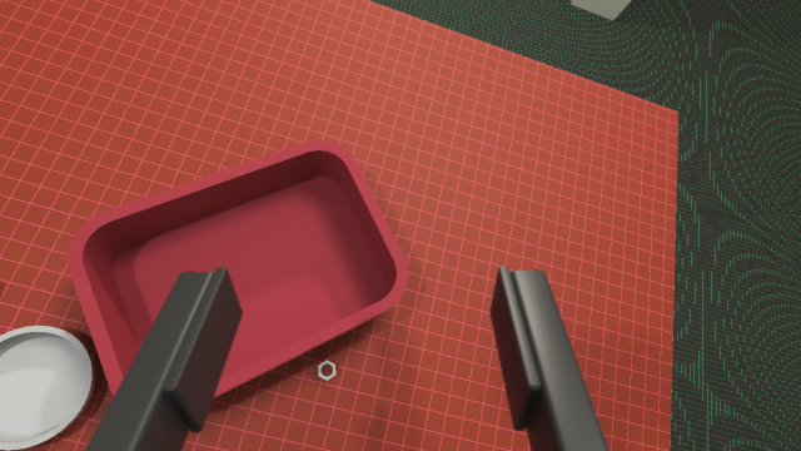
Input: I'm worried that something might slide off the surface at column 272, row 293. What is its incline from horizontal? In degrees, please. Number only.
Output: 0
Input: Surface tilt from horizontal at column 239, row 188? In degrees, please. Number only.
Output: 90
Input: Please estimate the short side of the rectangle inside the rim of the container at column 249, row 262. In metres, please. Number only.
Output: 0.091
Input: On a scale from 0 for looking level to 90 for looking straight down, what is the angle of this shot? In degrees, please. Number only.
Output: 69
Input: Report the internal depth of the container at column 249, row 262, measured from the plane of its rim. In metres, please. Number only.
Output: 0.035
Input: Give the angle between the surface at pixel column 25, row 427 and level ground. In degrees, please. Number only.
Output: 1
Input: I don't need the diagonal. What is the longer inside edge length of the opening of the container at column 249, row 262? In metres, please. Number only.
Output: 0.136
